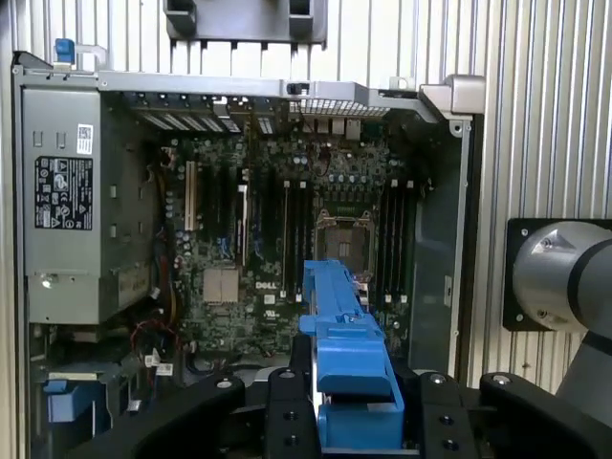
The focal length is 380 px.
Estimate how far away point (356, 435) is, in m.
0.108
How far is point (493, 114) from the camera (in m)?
0.520
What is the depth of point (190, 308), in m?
0.499
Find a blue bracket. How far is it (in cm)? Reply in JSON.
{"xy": [354, 363], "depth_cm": 11.5}
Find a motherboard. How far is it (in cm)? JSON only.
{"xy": [319, 191], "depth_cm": 49.0}
